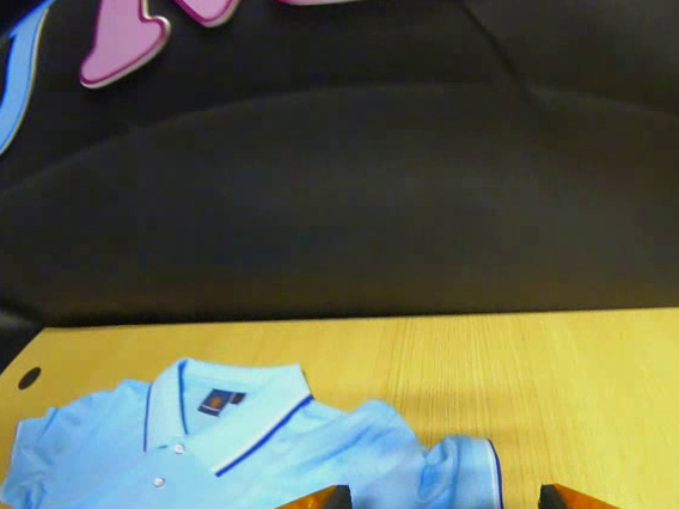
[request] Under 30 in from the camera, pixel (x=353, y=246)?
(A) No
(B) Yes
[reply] (B) Yes
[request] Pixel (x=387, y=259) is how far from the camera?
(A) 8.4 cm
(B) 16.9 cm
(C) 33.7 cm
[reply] (C) 33.7 cm
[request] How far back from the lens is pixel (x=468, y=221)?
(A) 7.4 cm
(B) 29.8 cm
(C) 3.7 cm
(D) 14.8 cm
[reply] (B) 29.8 cm
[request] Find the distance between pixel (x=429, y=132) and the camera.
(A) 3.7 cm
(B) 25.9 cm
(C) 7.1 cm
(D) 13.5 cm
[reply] (B) 25.9 cm
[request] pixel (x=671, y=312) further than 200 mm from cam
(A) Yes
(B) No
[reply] (A) Yes
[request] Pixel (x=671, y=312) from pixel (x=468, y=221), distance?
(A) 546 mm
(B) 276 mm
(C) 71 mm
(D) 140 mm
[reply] (B) 276 mm
